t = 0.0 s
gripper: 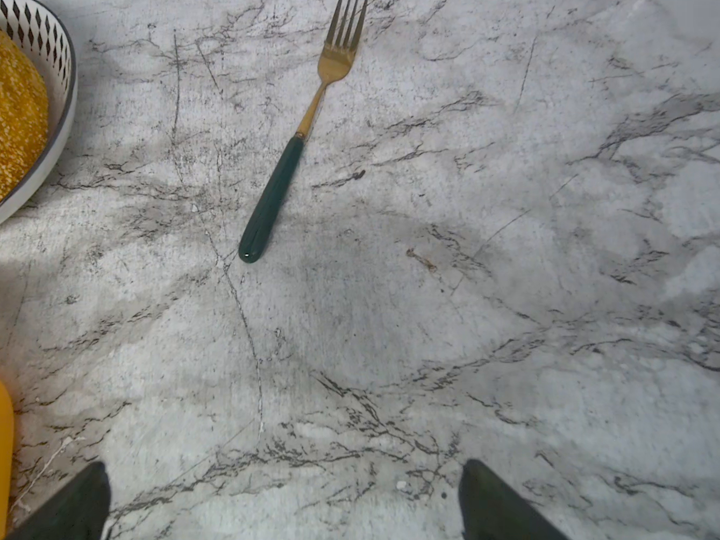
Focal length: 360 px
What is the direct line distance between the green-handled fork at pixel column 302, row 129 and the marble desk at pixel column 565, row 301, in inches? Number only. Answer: 7.1
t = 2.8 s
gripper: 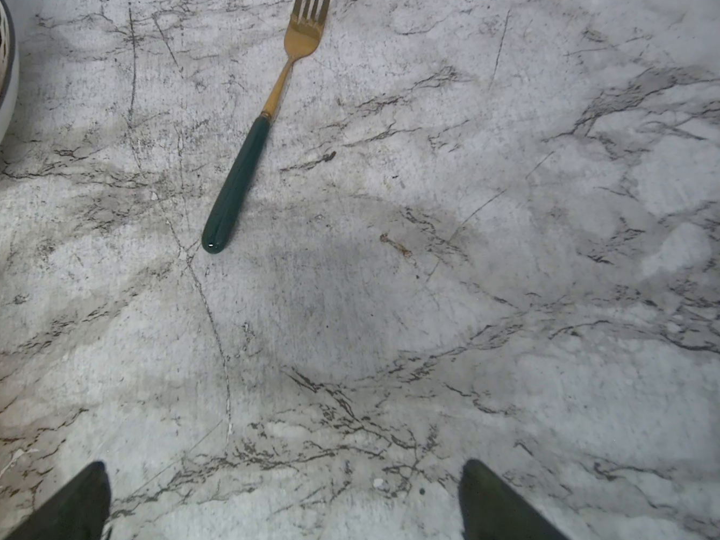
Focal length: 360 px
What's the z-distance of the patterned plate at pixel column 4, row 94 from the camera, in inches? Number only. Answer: 6.6
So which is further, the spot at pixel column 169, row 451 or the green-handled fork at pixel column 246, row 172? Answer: green-handled fork at pixel column 246, row 172
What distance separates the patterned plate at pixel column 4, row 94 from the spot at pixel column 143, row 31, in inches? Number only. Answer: 4.2
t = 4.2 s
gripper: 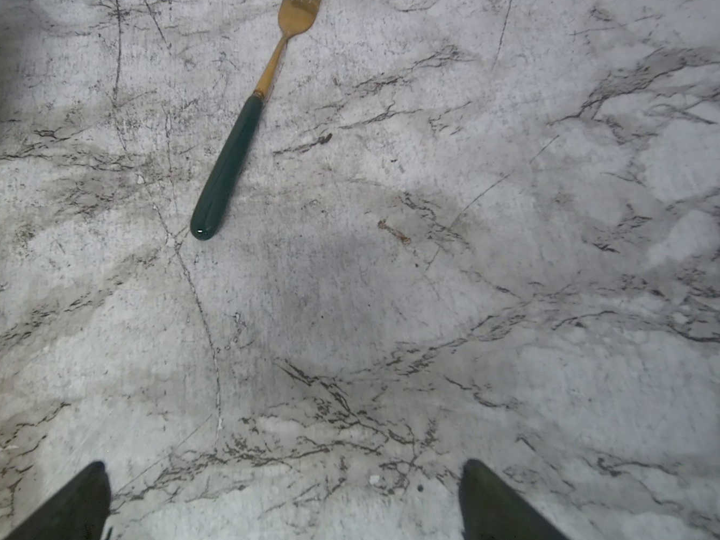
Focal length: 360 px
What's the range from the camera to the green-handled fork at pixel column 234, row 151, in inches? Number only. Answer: 7.5
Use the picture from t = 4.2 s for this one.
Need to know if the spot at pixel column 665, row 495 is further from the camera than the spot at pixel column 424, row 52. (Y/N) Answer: N
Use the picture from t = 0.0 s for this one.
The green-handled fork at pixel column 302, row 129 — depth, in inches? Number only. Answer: 9.5
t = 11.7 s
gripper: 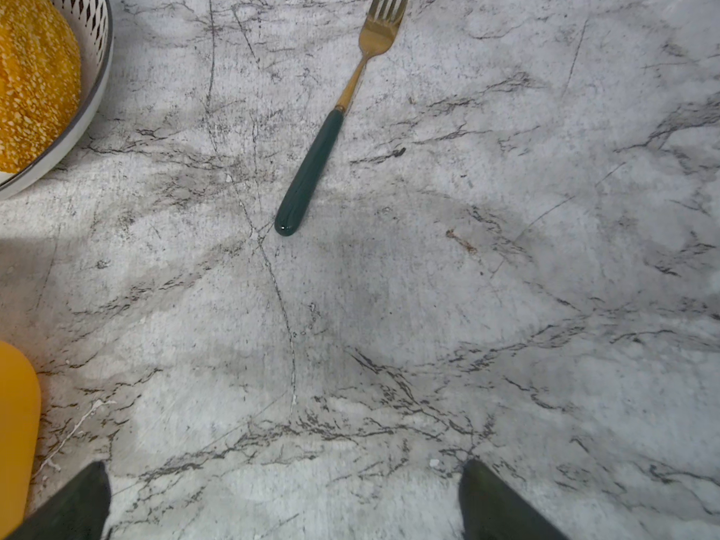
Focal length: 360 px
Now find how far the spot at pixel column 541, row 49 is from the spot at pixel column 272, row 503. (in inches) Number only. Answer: 12.2
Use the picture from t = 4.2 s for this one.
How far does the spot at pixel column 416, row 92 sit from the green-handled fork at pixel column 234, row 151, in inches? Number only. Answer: 4.4
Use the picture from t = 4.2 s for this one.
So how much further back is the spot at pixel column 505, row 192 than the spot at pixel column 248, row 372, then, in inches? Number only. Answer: 1.8
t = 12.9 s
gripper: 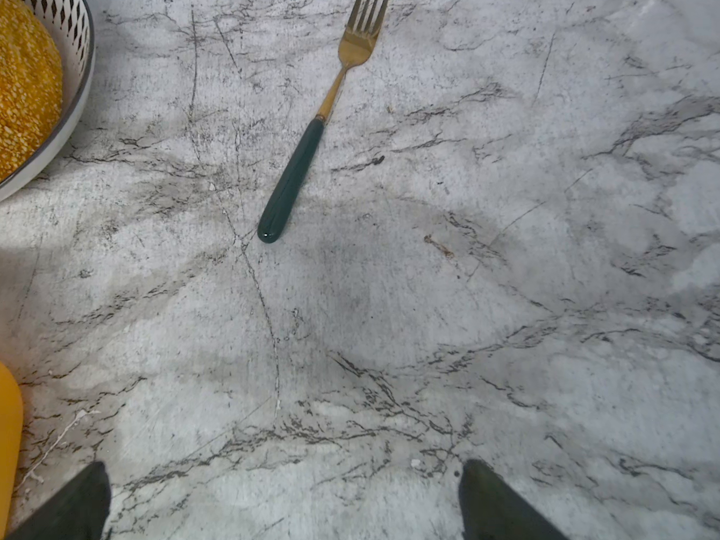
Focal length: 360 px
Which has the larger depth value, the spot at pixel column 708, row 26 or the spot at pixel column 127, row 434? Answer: spot at pixel column 708, row 26
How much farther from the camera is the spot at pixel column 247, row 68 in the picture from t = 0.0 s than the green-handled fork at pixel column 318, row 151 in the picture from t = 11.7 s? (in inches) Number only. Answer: 1.6
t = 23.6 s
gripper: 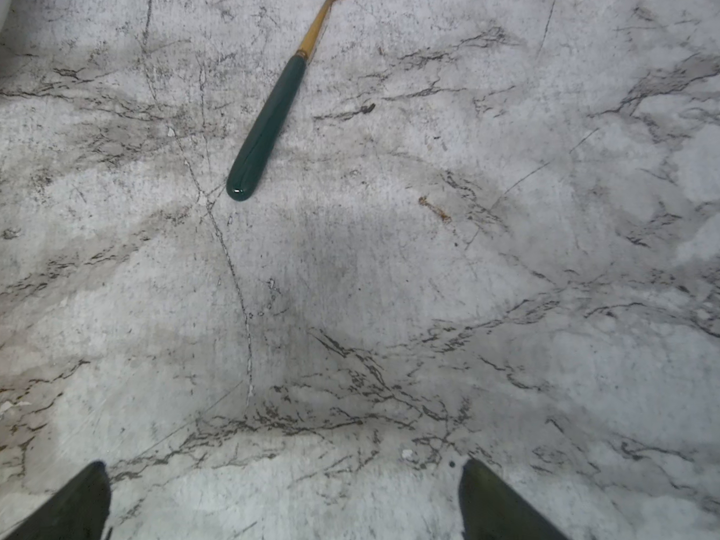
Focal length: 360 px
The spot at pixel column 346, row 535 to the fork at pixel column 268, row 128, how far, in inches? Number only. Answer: 7.1
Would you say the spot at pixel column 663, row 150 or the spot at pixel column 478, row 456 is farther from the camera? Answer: spot at pixel column 663, row 150
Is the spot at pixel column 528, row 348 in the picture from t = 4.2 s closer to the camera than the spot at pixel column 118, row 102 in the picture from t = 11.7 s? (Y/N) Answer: Y
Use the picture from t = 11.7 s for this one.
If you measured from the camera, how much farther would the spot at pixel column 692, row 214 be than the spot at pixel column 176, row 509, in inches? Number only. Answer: 3.0
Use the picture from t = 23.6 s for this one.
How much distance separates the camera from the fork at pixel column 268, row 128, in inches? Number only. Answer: 7.3
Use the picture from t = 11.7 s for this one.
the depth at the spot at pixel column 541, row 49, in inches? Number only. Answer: 10.8
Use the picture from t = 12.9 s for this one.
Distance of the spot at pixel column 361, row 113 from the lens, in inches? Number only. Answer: 10.0
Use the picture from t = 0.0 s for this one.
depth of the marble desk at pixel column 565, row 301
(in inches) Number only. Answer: 8.7
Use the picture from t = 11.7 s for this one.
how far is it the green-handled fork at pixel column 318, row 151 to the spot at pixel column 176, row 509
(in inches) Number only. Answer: 7.9
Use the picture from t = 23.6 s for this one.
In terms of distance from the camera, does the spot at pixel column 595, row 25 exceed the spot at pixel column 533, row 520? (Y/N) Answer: Y
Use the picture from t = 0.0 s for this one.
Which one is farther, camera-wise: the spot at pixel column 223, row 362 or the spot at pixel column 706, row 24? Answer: spot at pixel column 706, row 24
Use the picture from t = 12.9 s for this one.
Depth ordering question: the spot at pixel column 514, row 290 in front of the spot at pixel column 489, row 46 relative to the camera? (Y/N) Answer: Y
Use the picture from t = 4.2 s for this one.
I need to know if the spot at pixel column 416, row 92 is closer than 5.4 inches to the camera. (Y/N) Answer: N
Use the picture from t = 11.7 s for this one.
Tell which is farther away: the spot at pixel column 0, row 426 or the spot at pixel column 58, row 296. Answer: spot at pixel column 58, row 296
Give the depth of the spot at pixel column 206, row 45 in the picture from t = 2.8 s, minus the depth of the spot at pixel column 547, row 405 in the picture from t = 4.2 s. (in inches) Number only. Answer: 2.3
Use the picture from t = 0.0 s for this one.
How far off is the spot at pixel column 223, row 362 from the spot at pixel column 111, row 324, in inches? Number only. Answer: 3.0
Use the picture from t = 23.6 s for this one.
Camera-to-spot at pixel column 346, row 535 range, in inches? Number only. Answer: 6.0
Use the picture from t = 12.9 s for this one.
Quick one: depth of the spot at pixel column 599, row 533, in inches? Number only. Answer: 7.5
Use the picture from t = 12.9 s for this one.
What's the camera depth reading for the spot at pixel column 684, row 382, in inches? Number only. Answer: 8.6
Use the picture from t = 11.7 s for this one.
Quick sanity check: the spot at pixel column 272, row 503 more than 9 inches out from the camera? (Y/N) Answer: N
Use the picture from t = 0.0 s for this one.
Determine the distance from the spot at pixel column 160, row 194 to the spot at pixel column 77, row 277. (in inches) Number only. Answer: 2.9
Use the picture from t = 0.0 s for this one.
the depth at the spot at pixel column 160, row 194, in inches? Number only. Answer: 8.9
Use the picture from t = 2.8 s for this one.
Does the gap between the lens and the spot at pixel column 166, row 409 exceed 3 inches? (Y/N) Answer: Y
